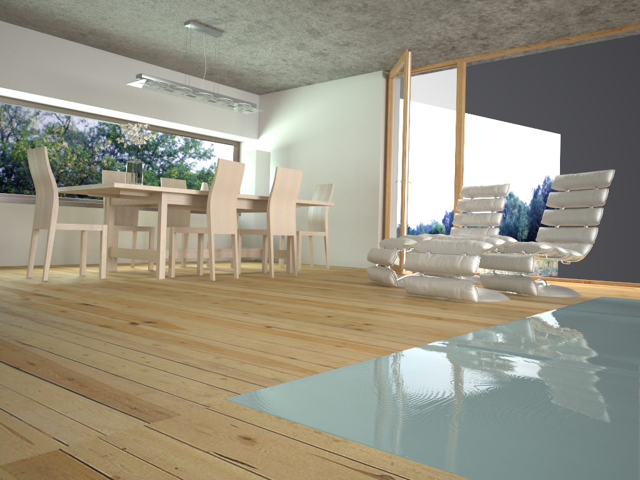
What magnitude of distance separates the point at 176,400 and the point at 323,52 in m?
5.45

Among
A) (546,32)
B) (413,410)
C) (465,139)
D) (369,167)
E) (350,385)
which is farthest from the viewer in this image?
(369,167)

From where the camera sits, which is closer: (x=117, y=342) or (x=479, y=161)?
(x=117, y=342)

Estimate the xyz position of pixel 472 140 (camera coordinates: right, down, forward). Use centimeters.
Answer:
(171, -92, 620)

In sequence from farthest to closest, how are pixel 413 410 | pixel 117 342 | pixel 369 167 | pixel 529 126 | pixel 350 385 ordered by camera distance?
1. pixel 369 167
2. pixel 529 126
3. pixel 117 342
4. pixel 350 385
5. pixel 413 410

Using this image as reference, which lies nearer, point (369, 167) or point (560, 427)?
point (560, 427)

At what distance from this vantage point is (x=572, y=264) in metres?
5.48

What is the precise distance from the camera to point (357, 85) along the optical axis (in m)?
7.07

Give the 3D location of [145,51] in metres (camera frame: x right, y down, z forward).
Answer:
(-2.00, -1.97, 6.36)

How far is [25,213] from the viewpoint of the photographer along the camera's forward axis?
572cm

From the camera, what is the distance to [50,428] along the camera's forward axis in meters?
1.12

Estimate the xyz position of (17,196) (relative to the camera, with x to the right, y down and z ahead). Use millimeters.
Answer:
(-3295, -292, 6041)

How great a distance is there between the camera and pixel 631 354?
6.63ft

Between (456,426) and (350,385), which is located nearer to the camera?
(456,426)

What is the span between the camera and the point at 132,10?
518cm

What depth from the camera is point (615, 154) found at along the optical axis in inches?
207

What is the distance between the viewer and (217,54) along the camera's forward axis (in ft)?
21.0

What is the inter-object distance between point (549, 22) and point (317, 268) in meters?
3.55

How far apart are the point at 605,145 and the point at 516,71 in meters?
1.23

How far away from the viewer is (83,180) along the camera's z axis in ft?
21.8

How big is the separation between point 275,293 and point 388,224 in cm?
319

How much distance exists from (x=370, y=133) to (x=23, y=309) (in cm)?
494

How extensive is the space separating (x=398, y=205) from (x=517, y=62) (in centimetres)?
198
